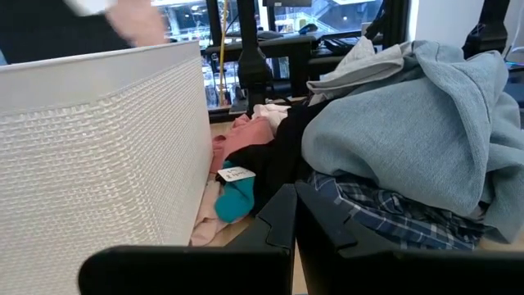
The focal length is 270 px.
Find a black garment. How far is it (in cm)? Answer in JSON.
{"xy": [273, 160], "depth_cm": 40.9}
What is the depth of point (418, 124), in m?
0.262
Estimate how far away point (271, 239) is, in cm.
6.1
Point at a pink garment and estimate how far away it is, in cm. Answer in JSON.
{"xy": [250, 132], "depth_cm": 49.5}
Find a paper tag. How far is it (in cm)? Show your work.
Location: (235, 173)
Endpoints: (222, 176), (252, 171)
Apparent span = sqrt((252 - 222)^2 + (176 - 171)^2) = 30 px
Actual span ≈ 4.7 cm
Depth = focal length * actual span / apparent span = 270 * 4.7 / 30 = 42.3 cm
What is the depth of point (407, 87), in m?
0.288
